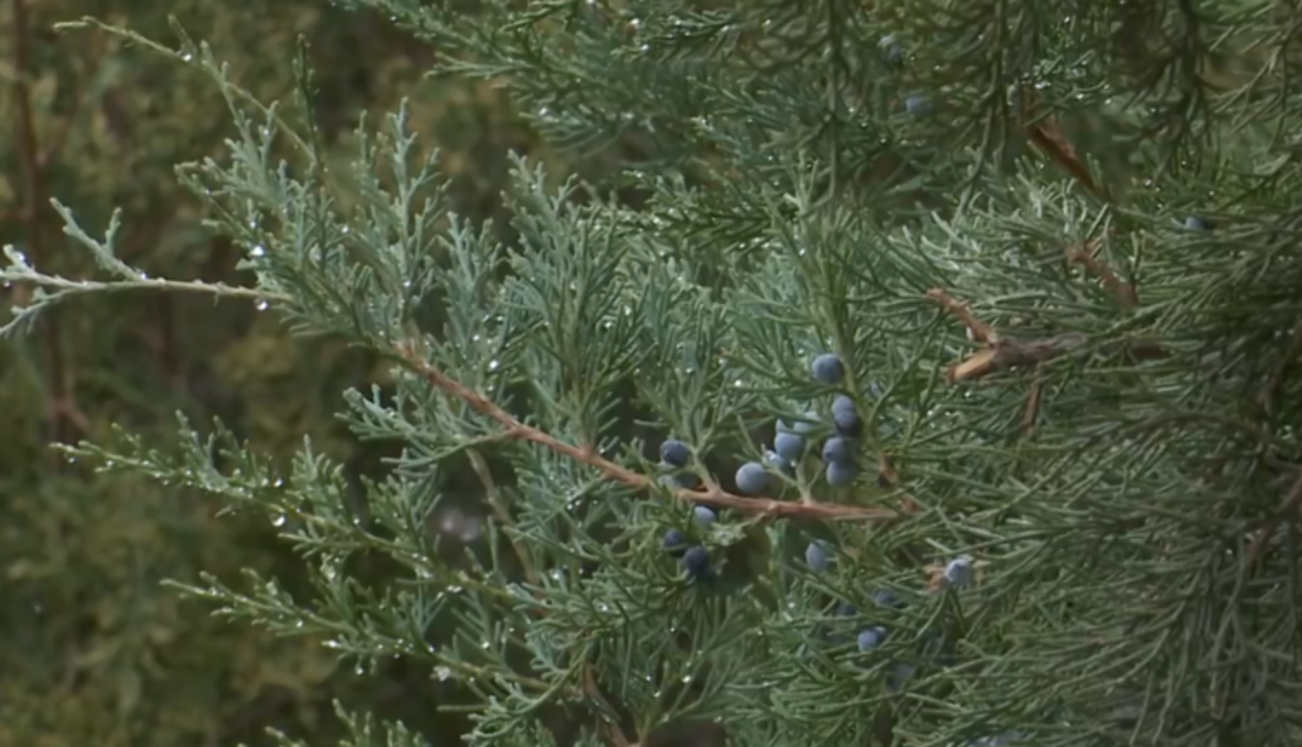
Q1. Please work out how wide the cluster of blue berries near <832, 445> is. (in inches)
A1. about 0.6 inches

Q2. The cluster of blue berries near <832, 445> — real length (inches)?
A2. about 0.9 inches

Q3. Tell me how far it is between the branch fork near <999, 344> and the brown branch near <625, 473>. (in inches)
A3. about 3.3 inches

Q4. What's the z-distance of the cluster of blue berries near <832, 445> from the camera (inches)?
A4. about 17.3 inches

